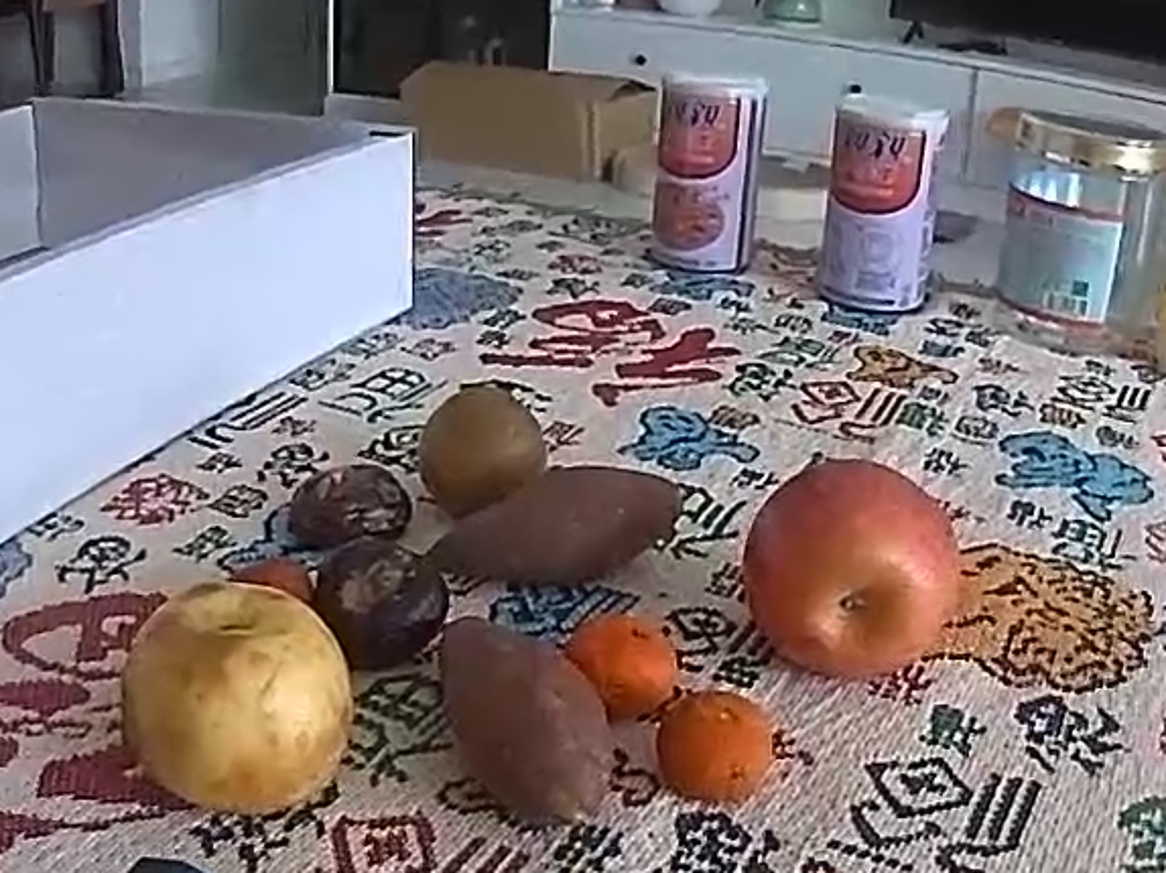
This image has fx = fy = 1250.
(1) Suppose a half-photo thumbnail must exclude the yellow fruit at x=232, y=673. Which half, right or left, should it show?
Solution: right
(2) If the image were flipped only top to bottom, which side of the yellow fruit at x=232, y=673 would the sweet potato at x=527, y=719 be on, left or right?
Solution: right
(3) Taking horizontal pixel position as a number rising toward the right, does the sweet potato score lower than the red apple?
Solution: yes
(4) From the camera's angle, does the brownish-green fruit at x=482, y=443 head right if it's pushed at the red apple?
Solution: yes
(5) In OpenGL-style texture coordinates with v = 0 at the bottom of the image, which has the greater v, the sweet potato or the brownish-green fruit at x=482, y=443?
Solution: the brownish-green fruit
